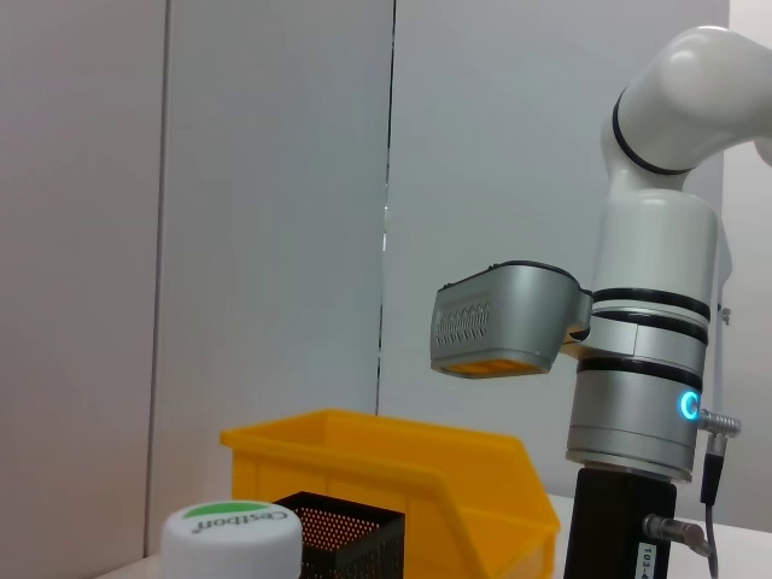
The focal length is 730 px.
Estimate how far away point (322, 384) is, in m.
0.859
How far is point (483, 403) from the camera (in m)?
0.934
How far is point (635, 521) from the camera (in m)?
0.386
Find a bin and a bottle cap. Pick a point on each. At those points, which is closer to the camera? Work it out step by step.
Bin: pixel (398, 472), depth ≈ 46.5 cm
Bottle cap: pixel (230, 536), depth ≈ 16.2 cm
Compare the depths: 16.2 < 46.5
Closer to the camera: bottle cap
